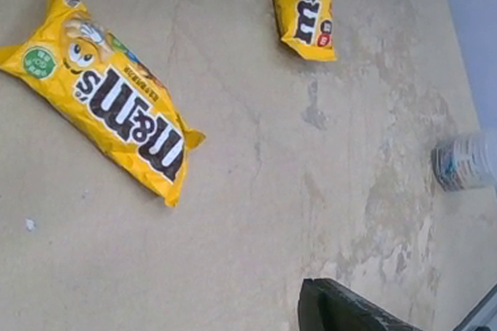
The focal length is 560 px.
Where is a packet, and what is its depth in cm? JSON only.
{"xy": [72, 62], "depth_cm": 28.4}
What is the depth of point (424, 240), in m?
0.558
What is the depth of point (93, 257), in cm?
30.2
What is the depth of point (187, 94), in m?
0.365
